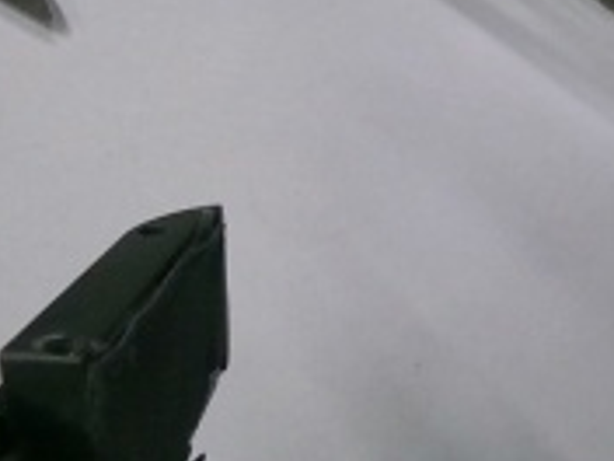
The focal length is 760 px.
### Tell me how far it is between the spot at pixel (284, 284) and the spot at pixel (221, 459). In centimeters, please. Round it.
4 centimeters

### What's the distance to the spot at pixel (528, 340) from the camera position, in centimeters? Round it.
15 centimeters

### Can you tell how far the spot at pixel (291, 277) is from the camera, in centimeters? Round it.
17 centimeters

